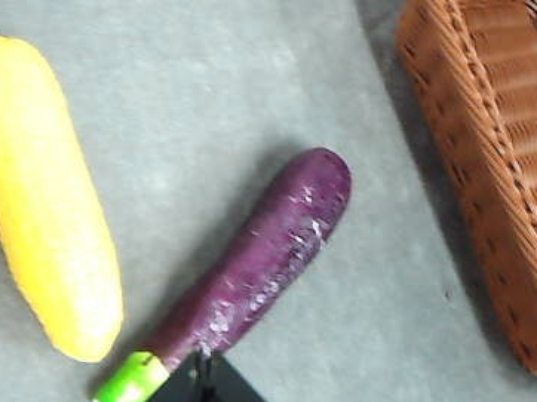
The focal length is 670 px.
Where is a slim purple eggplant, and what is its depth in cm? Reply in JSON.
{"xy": [297, 214], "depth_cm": 31.0}
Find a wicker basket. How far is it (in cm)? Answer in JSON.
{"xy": [530, 55], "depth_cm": 47.9}
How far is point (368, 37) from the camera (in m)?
0.419
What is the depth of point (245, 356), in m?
0.321
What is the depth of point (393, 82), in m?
0.419
